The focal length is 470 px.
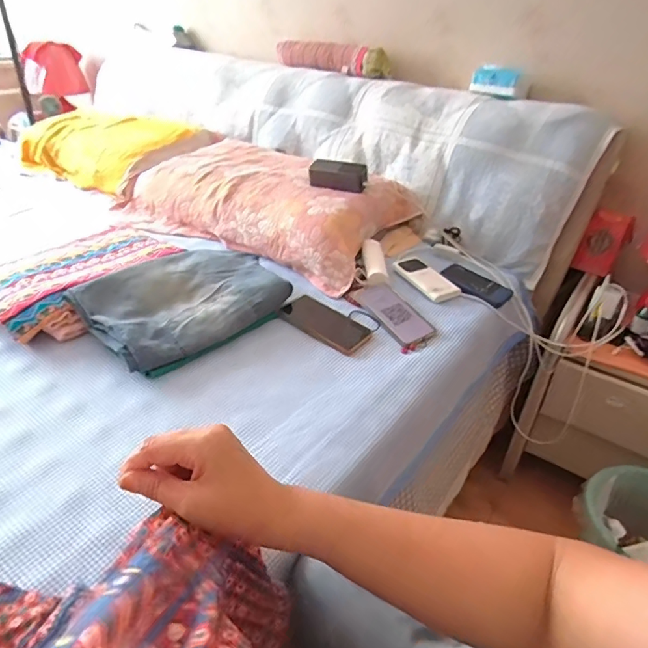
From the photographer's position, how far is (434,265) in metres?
1.083

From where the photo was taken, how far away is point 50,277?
2.743 ft

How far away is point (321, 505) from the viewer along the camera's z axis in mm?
347

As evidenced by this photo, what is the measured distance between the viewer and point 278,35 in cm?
151.6

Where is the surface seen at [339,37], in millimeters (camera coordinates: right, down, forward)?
(46, -854, 1403)

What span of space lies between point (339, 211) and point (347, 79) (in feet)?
1.795

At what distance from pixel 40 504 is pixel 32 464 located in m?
0.062

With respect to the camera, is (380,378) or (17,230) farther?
(17,230)

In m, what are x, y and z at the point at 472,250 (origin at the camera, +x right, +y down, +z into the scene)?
(0.344, -0.169, 1.088)

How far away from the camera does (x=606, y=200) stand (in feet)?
3.658

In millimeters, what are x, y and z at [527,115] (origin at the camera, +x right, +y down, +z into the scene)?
(441, -452, 1021)

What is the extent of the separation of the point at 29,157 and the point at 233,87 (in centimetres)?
66.4

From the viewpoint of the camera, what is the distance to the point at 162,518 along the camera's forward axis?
33.6 cm

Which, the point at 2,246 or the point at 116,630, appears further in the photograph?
the point at 2,246

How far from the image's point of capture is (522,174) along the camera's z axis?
100.9 centimetres

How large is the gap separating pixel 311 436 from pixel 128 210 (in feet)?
2.932

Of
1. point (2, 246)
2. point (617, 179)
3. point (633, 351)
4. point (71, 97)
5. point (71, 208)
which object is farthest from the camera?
point (71, 97)

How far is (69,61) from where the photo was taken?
2142 mm

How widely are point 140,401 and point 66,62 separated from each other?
2152 millimetres

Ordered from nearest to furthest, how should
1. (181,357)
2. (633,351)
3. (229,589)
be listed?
(229,589) < (181,357) < (633,351)

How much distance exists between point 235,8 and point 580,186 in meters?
1.270

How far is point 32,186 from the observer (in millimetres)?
1377
